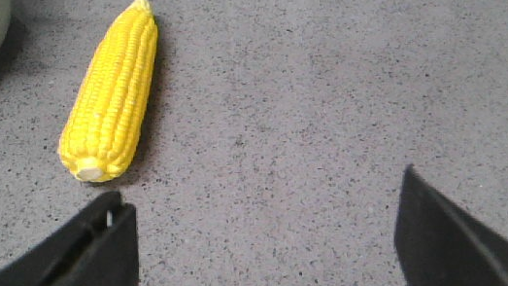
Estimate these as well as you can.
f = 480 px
I need the approach-axis distance from the fingertips to the corn located at x=100, y=134.
[A] 1.8 inches
[B] 14.4 inches
[C] 3.6 inches
[D] 7.2 inches
Answer: D
Relative to the hand, does the corn located at x=100, y=134 fall on the left or right?
[A] right
[B] left
Answer: B
